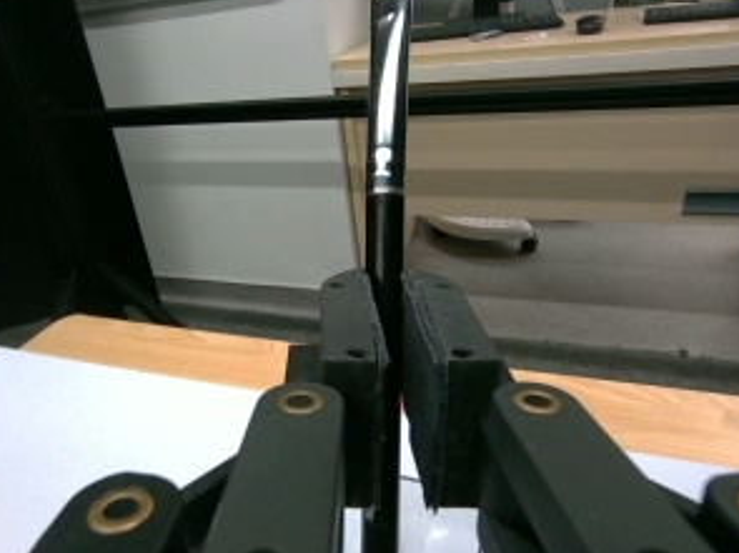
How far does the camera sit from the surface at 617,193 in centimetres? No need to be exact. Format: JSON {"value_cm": 132}
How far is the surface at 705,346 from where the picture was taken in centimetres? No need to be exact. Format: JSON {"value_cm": 140}
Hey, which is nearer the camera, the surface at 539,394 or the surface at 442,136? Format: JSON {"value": "surface at 539,394"}
